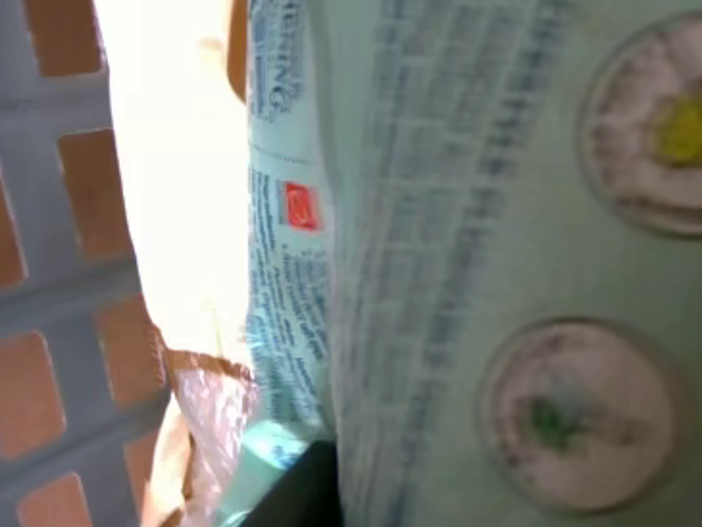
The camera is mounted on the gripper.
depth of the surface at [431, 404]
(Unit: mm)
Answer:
About 63 mm.
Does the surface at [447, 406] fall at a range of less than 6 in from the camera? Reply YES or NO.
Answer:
YES.
